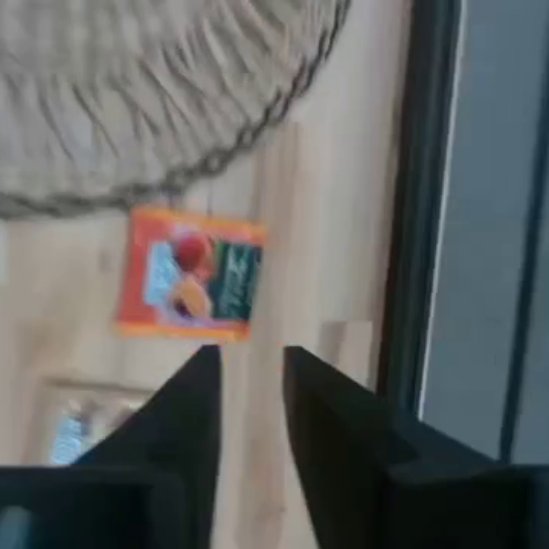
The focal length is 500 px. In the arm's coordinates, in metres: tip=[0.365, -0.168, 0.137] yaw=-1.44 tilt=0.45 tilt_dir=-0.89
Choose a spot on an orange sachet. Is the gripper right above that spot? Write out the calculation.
Orange sachet: pixel (191, 273)
Going straight down, the gripper lands at: (112, 277)
Gap right in the image ≈ 0.040 m
Gap up in the image ≈ 0.000 m
Image right, in the arm's axes = (cos(yaw), sin(yaw)) = (cos(-1.44), sin(-1.44)) = (0.130, -0.991)
Image up, in the arm's axes = (-sin(yaw), cos(yaw)) = (0.991, 0.130)
Move = gap right × image right + gap up × image up = 0.040 × (0.130, -0.991) + 0.000 × (0.991, 0.130) = (0.005, -0.040) m
Target = tip + move = (0.365, -0.168) + (0.005, -0.040) = (0.370, -0.208) m
Distance to move = √(0.005² + (-0.040)²) = 0.040 m
Lined up (within 0.02 m)? 0.040 ≥ 0.02, so no
